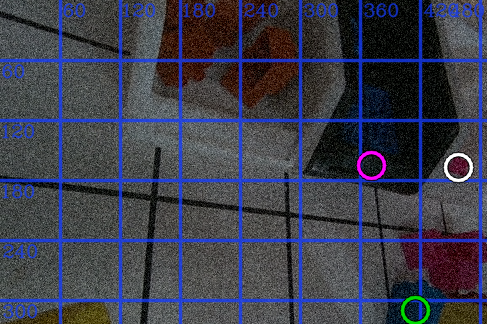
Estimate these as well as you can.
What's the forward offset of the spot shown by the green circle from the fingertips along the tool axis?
12.2 cm
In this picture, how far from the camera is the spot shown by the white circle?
34.7 cm
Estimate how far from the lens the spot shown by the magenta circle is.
25.9 cm
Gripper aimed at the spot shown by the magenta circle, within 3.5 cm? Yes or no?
No
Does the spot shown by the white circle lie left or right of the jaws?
Right
